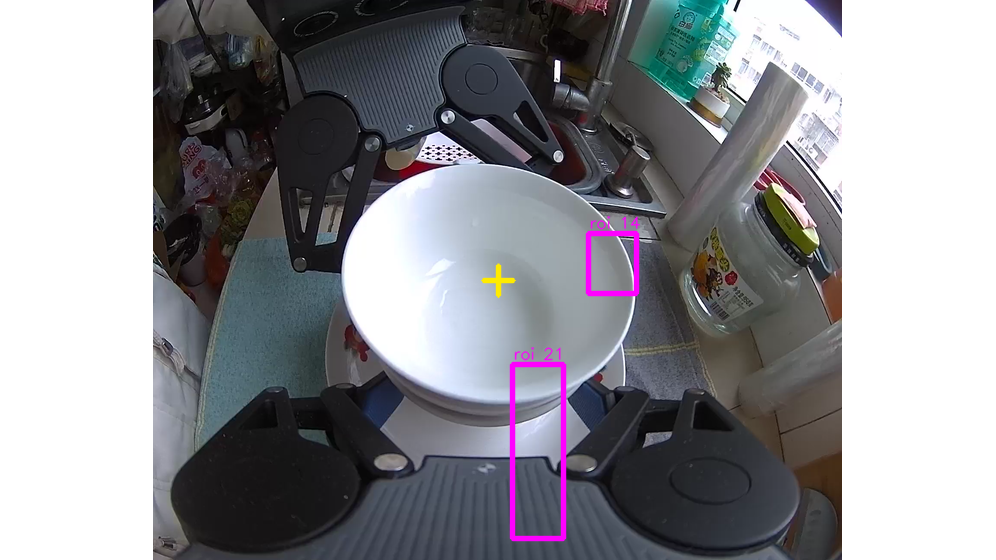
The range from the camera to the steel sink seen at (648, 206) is 35.4 cm.
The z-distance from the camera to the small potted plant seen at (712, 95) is 32.9 cm.
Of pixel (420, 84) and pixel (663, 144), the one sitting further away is pixel (663, 144).
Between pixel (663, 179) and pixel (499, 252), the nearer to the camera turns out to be pixel (499, 252).
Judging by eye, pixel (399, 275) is 13.1 cm from the camera.
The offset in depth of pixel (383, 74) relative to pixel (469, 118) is -2.9 cm.
